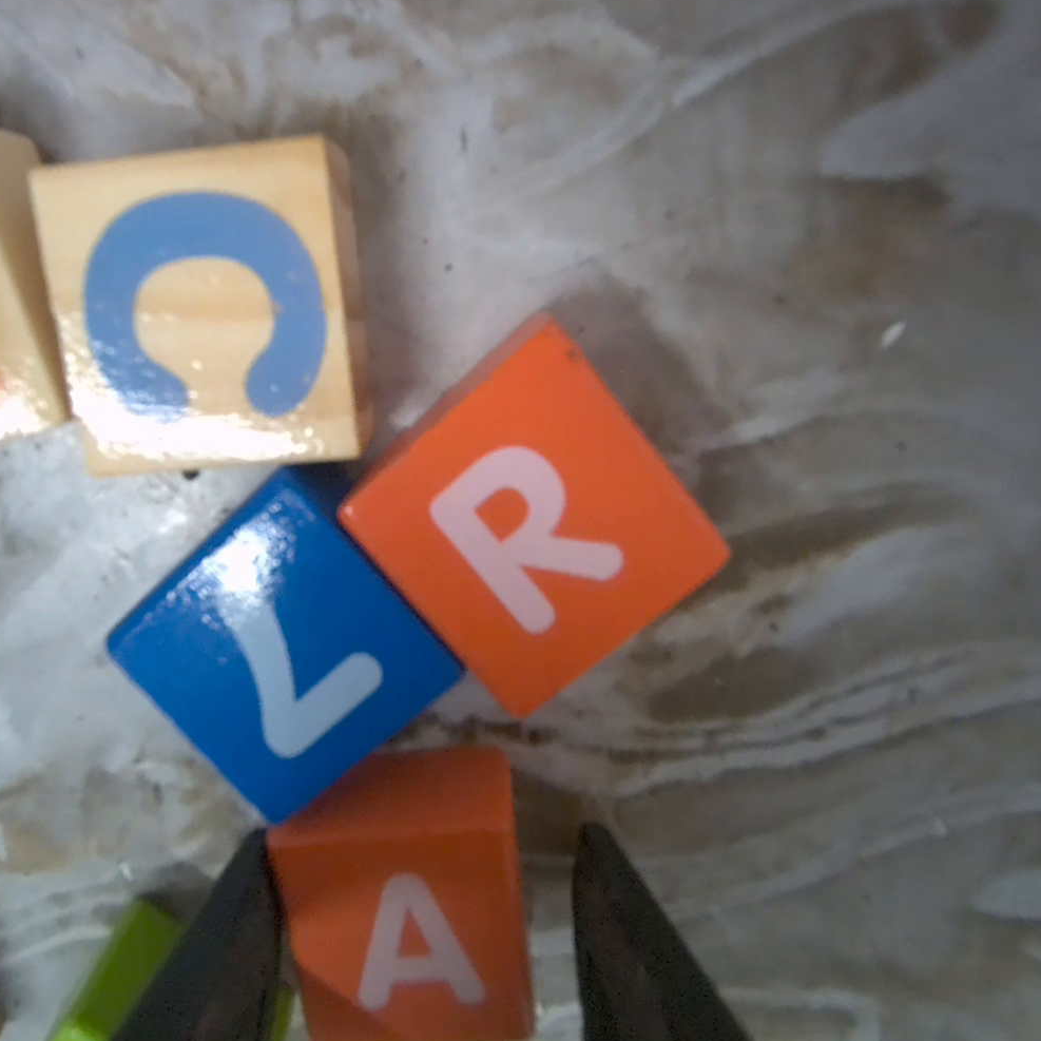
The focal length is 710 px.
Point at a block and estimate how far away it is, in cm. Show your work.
Location: (417, 929)
Edges: (286, 912), (522, 890)
Size in pixels = sqrt((522 - 286)^2 + (912 - 890)^2) = 237 px
Actual size: about 2.9 cm
Depth = focal length * actual size / size in pixels = 710 * 2.9 / 237 = 8.7 cm
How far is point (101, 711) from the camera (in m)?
0.098
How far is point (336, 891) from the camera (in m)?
0.085
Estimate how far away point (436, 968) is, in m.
0.086
